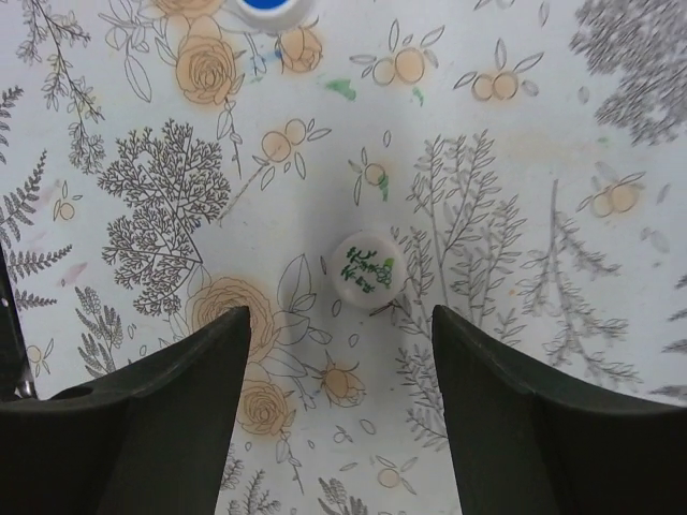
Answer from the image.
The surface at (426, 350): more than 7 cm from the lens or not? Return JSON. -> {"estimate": true}
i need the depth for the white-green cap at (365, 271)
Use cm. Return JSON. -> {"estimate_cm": 17}
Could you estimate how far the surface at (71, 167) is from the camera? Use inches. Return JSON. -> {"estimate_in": 7}
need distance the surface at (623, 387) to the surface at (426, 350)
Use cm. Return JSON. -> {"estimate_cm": 8}
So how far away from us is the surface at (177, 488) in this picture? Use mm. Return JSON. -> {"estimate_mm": 86}
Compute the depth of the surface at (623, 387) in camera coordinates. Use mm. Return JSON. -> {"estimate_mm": 167}
